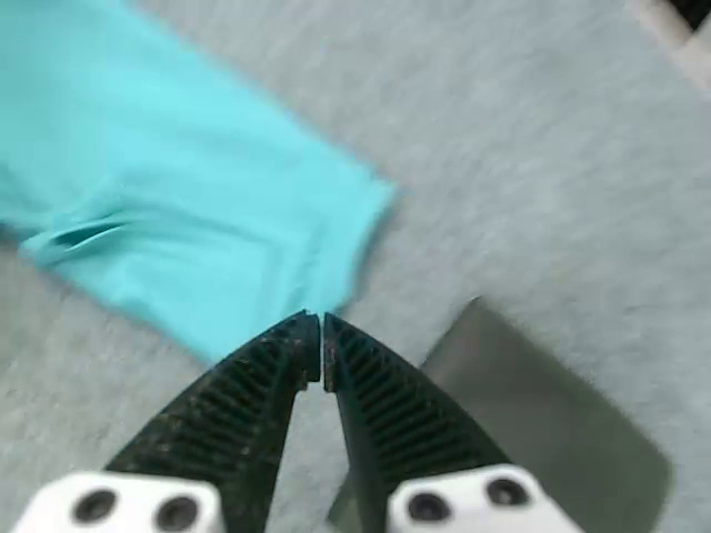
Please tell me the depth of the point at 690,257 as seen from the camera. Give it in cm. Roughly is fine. 33 centimeters
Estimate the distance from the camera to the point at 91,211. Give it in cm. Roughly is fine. 26 centimeters
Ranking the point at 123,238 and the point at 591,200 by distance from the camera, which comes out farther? the point at 591,200
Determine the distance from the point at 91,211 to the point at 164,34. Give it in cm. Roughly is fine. 10 centimeters
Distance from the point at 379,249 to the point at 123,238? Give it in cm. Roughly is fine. 14 centimeters
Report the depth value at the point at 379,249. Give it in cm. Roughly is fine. 29 centimeters
